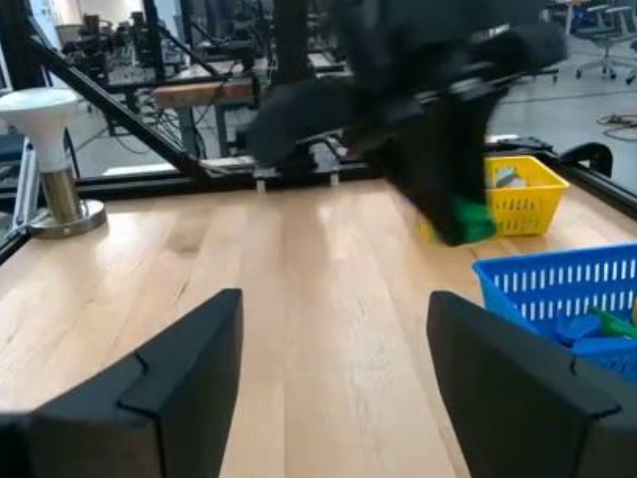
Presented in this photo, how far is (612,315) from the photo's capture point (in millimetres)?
400

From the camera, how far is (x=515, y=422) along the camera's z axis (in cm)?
7.4

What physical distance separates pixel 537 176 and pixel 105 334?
49.2 centimetres

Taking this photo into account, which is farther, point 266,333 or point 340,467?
point 266,333

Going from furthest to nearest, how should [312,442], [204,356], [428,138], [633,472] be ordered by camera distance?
[312,442]
[428,138]
[204,356]
[633,472]

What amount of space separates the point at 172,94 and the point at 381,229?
38.37 inches

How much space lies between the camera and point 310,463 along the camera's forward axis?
307 mm

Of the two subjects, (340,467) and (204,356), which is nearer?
(204,356)

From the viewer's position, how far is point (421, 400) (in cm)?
34.9

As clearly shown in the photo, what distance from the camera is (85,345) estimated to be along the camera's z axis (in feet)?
1.396

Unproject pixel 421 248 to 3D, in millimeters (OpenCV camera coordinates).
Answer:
(111, 10, 556)

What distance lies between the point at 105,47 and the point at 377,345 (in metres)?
1.763

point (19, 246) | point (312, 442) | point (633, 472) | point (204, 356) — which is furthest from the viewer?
point (19, 246)

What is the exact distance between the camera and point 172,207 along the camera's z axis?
0.709 m

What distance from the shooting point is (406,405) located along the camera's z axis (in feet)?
1.138

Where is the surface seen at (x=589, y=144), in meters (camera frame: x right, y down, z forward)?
(0.380, -0.132, 0.725)

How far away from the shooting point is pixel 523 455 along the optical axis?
0.072 metres

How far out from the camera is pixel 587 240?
55.0 cm

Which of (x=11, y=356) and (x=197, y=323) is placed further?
(x=11, y=356)

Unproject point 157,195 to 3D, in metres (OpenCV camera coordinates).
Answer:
(-0.244, -0.066, 0.755)

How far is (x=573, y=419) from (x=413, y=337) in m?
0.360

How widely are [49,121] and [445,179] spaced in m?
0.499

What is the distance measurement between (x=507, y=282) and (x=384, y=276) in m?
0.136
